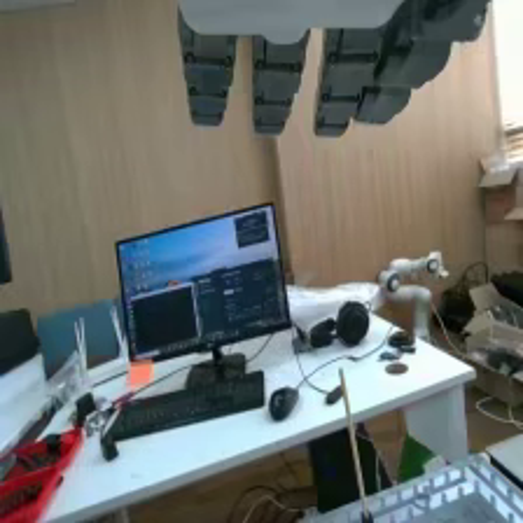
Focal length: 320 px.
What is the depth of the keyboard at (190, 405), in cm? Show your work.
Actual span ≈ 41.4 cm
Endpoints: (115, 423), (263, 388)
Span in pixels = √((263 - 115)² + (423 - 388)²) = 152 px
Distance from the camera = focal length × actual span / span in pixels = 320 × 41.4 / 152 = 87.2 cm
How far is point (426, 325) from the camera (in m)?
2.678
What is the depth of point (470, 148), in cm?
293.3
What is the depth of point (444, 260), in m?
2.906
